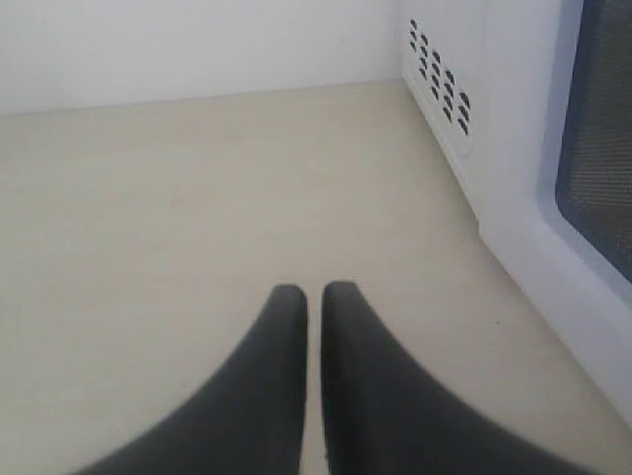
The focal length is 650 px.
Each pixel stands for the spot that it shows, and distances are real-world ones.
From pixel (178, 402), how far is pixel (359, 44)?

~16.6 in

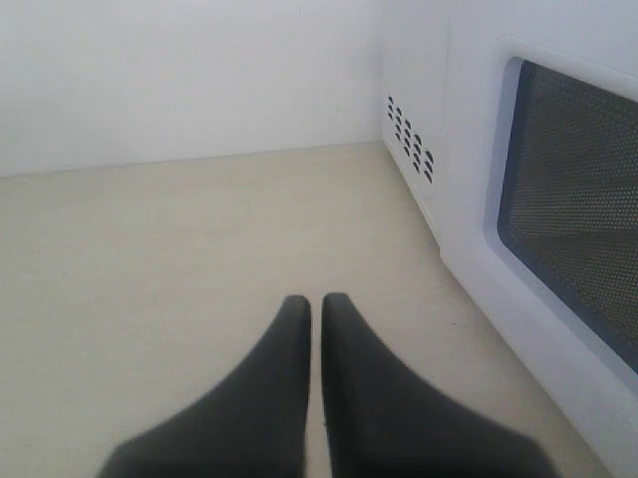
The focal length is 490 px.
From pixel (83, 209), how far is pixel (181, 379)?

~11.7 in

